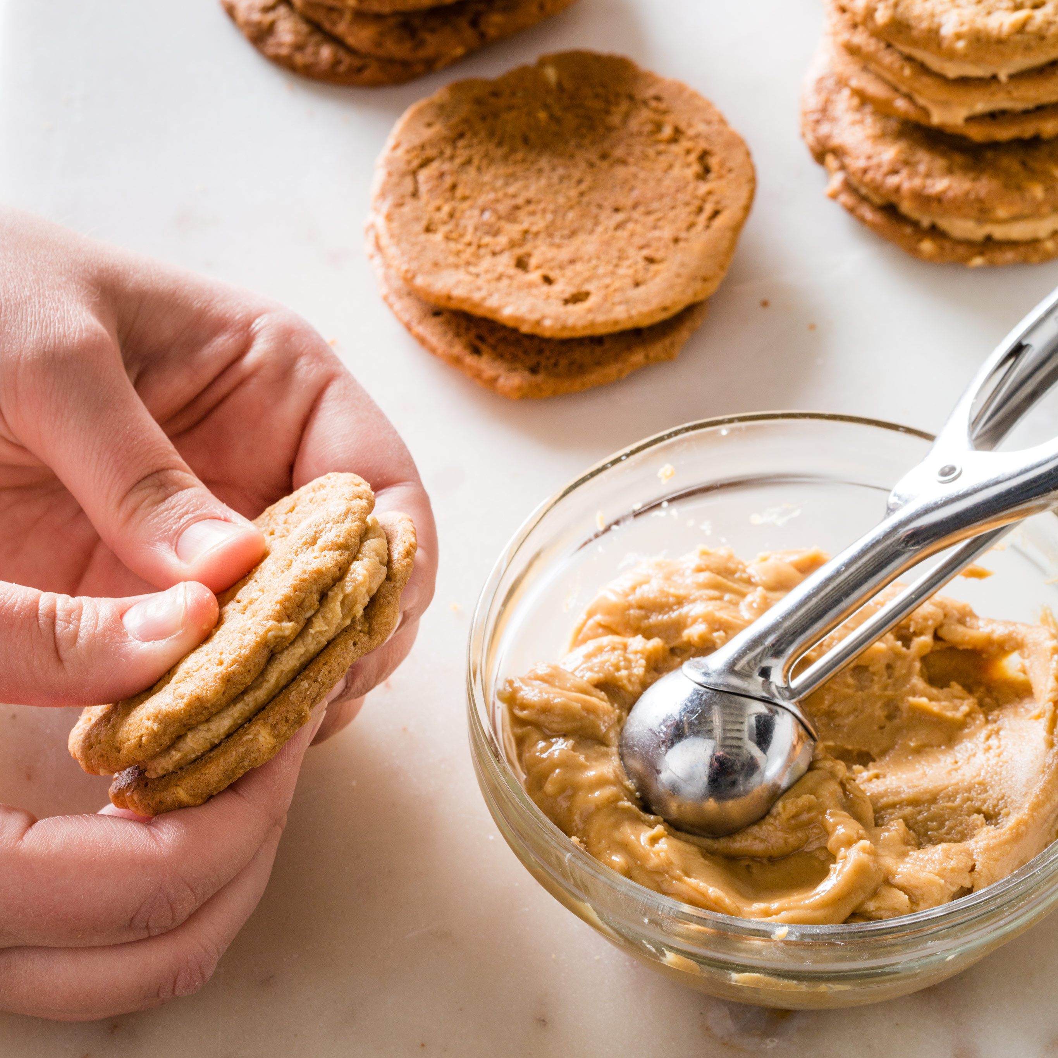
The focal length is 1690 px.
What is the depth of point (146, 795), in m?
0.244
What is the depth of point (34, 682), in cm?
24.0
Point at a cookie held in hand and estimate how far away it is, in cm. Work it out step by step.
Pixel: (260, 652)
Edges: (117, 804), (391, 515)
Size in the image = sqrt((391 - 117)^2 + (804 - 515)^2) = 398 px
Actual size: about 5.5 cm
Distance = focal length * actual size / size in the image = 1690 * 5.5 / 398 = 23.4 cm
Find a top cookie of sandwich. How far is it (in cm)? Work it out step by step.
Pixel: (563, 198)
Edges: (375, 201), (750, 191)
Size in the image = sqrt((750 - 375)^2 + (201 - 191)^2) = 375 px
Actual size: about 8.0 cm
Distance = focal length * actual size / size in the image = 1690 * 8.0 / 375 = 36.1 cm
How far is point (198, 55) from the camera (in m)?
0.406
